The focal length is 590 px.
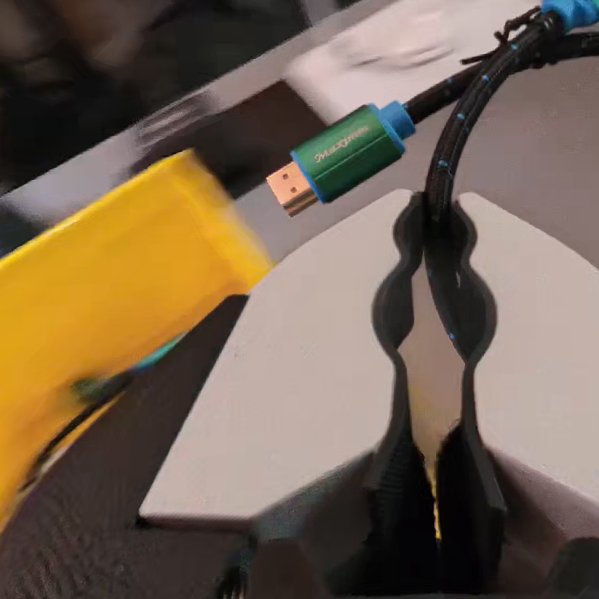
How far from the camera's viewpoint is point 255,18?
223.8 centimetres

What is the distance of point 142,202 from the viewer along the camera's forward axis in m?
0.386

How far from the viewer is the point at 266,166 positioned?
513 millimetres

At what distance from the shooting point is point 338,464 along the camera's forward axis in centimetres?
7.2

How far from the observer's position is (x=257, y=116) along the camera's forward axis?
1.847 feet

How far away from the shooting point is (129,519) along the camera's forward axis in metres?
0.072

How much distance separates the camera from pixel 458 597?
0.053 metres
